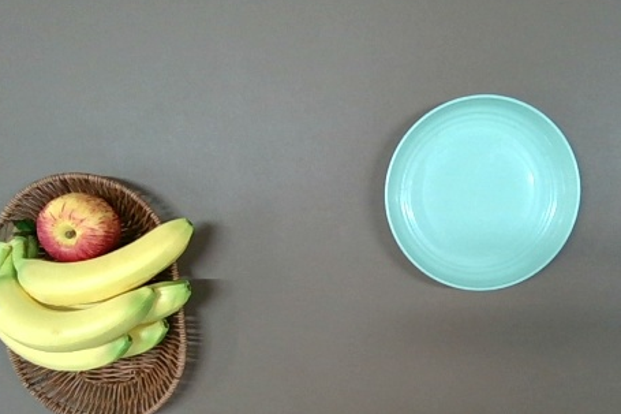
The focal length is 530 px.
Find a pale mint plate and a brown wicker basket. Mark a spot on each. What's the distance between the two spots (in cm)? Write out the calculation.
Pale mint plate: pixel (482, 190), depth ≈ 56.0 cm
Brown wicker basket: pixel (101, 396), depth ≈ 60.1 cm
Difference across the image ≈ 48.3 cm
Depth difference = 60.1 − 56.0 = 4.1 cm
Distance = √(difference across the image² + depth difference²) = √(48.3² + 4.1²) = 48.5 cm
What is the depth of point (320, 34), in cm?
54.5
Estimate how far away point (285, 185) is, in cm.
57.1
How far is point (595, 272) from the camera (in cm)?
57.4
